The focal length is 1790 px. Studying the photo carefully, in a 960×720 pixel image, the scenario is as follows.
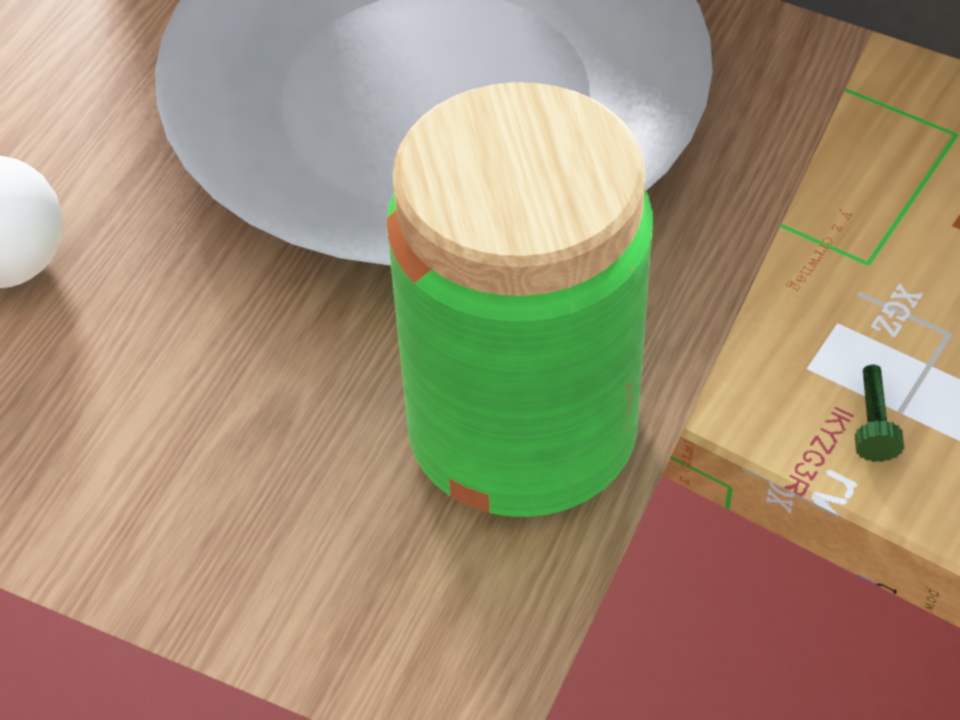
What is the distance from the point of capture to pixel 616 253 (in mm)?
452

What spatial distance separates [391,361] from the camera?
56.8 cm

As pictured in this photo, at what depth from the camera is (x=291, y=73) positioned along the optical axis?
2.111 ft

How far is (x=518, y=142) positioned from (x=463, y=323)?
0.05 m

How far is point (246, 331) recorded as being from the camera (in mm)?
577

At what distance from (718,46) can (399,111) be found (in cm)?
12.0

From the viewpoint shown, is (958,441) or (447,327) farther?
(958,441)

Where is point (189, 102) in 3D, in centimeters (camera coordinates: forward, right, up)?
(61.5, -10.0, 8.9)

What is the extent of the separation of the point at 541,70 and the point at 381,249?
0.369 ft

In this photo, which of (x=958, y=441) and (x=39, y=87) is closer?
(x=958, y=441)

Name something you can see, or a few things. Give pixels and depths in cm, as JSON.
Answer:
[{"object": "plate", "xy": [370, 69], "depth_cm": 64.4}]

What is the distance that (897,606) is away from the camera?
1190 millimetres

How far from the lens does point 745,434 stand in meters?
0.55

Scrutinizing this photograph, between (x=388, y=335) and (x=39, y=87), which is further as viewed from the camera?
(x=39, y=87)

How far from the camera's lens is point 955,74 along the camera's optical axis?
25.20 inches

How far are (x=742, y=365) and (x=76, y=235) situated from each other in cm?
22.7

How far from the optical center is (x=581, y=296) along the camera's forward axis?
0.45 m

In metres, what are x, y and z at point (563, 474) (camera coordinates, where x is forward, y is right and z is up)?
(0.510, 0.024, -0.033)
